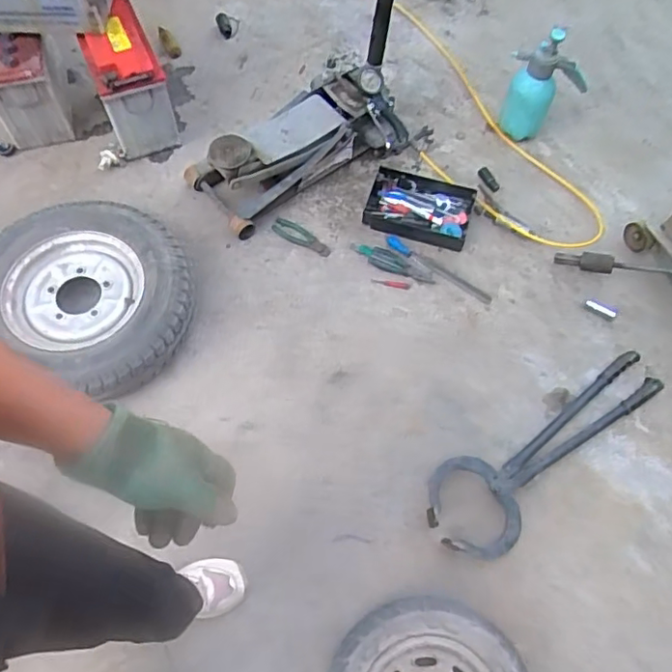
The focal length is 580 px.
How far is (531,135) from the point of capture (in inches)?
63.18

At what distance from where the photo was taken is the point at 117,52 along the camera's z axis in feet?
4.95

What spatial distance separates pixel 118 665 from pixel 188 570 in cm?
21.5

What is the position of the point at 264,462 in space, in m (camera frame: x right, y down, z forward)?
(-0.164, 0.288, 1.327)

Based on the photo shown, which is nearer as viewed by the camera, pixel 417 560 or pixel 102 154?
pixel 417 560

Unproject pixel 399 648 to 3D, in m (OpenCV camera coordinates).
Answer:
(0.120, 0.591, 1.099)

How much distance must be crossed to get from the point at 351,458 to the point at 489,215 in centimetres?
74.1

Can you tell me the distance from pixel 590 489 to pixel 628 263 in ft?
1.81

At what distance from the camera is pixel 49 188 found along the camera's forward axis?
1.64 meters

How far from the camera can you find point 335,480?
1.32 m

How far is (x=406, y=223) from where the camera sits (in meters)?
1.55

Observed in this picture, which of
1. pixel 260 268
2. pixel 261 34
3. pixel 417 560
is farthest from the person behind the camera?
pixel 261 34

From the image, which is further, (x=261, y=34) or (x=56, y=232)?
(x=261, y=34)

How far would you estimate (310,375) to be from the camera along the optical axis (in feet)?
4.66

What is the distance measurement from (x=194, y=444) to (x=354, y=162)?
1.36 meters

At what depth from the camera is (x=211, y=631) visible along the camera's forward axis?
1.19 metres

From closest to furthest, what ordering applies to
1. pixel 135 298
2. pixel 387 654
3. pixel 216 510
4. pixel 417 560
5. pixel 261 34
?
pixel 216 510
pixel 387 654
pixel 417 560
pixel 135 298
pixel 261 34

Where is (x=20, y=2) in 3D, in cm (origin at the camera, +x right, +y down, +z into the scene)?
(-75.9, -80.4, 139.8)

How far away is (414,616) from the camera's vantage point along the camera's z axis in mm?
1115

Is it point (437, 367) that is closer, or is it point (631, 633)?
point (631, 633)

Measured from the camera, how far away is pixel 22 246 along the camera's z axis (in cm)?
143.6

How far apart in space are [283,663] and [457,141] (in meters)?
1.41

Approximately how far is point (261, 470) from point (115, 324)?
1.621 ft
